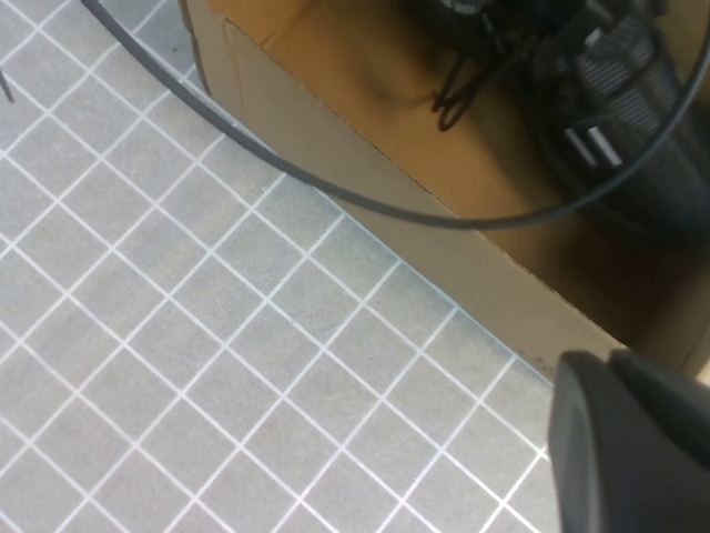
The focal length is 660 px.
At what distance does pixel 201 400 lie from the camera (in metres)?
0.410

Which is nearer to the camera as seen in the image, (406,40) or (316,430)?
(316,430)

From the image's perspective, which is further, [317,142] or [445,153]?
[445,153]

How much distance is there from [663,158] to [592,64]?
0.071m

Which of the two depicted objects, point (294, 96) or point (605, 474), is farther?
point (294, 96)

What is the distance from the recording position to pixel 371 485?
1.330 ft

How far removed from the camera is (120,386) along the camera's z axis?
16.10 inches

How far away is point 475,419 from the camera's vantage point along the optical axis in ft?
1.371

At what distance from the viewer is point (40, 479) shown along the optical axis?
15.55 inches

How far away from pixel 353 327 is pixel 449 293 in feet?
0.215

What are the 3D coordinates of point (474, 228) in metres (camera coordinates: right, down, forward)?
(0.060, -0.022, 0.313)

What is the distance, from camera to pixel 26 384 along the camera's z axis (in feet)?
1.332

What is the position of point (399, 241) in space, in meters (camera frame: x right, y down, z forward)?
(0.033, -0.020, 0.410)

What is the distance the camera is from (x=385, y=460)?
40.9 cm

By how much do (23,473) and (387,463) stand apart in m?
0.215

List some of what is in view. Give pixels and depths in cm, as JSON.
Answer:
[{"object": "grey tiled table", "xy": [223, 355], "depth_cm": 41.7}]

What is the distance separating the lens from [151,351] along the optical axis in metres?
0.415

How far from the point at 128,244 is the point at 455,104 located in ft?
0.778
